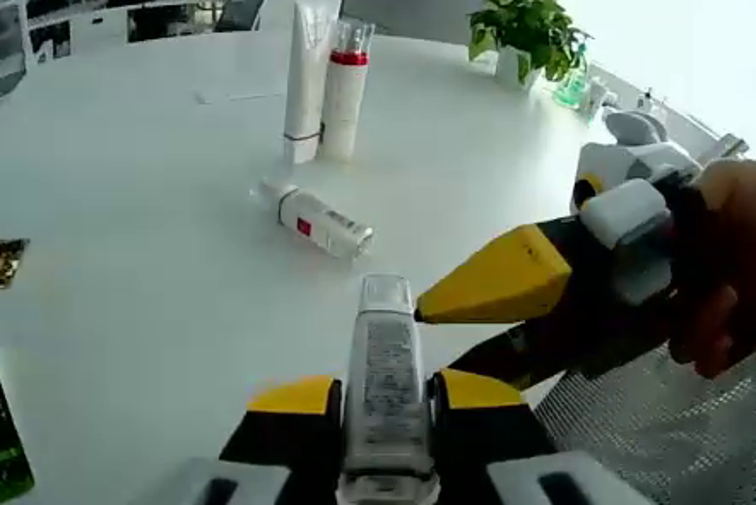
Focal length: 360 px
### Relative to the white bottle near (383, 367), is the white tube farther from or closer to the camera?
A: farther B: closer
A: farther

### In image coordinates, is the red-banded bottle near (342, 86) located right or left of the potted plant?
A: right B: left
B: left

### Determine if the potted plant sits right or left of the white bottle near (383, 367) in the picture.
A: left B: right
B: right

